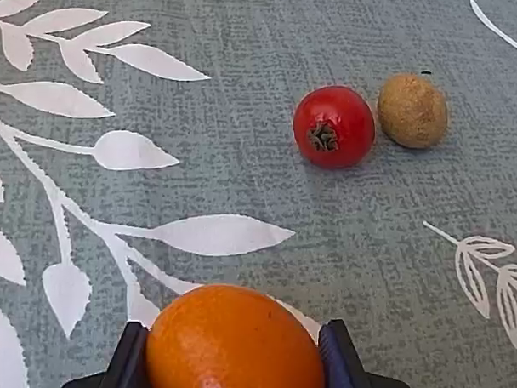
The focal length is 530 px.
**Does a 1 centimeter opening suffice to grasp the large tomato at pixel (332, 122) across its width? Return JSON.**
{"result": false}

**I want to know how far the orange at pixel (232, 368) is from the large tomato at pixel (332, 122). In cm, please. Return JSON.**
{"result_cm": 9.7}

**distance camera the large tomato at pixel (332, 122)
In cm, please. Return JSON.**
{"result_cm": 17.0}

